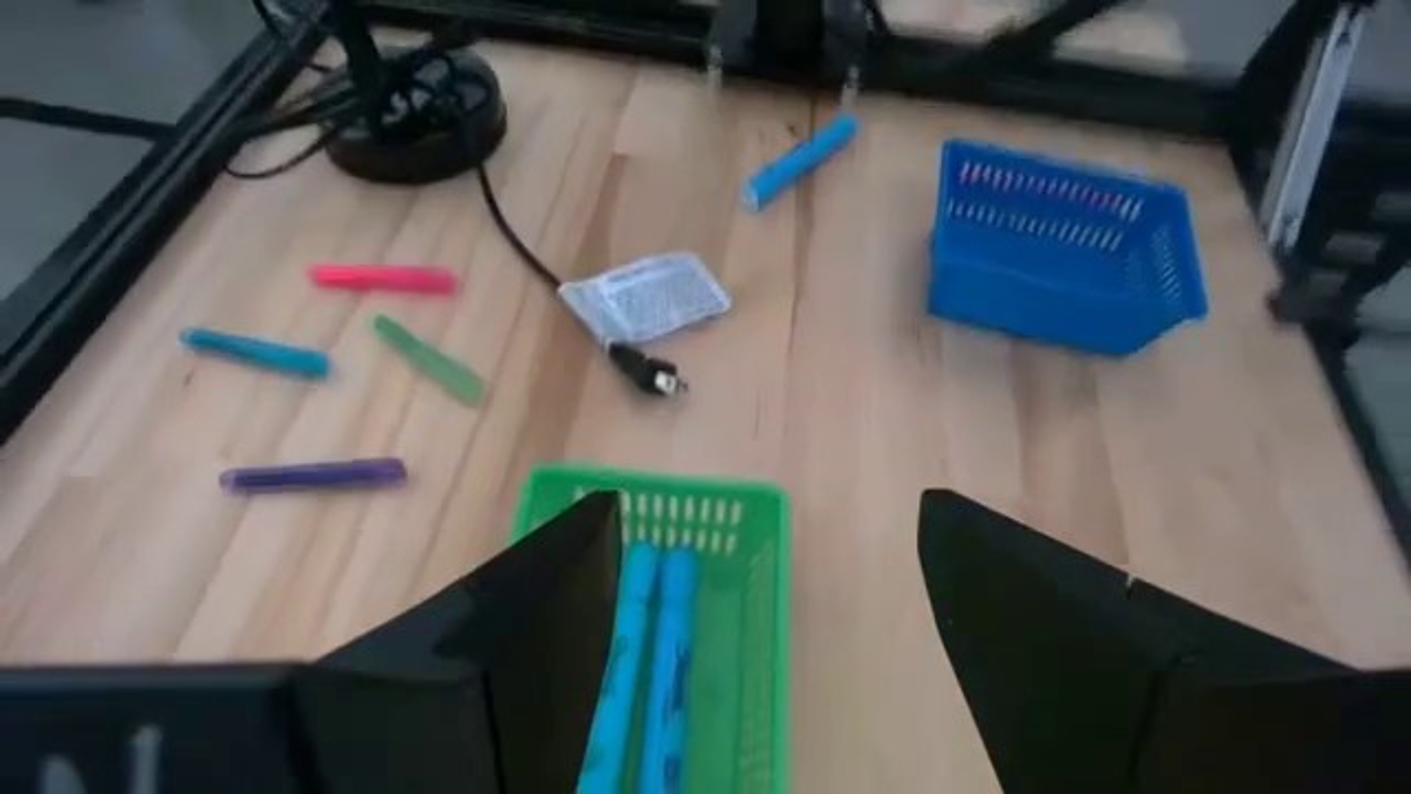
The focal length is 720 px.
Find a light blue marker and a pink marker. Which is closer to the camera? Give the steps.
Light blue marker: pixel (664, 746), depth ~ 28.4 cm
Pink marker: pixel (340, 276), depth ~ 42.3 cm
Depths: 28.4 < 42.3
Closer to the camera: light blue marker
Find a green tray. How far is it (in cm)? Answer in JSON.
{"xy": [722, 517], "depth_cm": 32.4}
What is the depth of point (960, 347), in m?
0.434
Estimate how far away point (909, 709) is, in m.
0.318
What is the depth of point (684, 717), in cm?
29.5
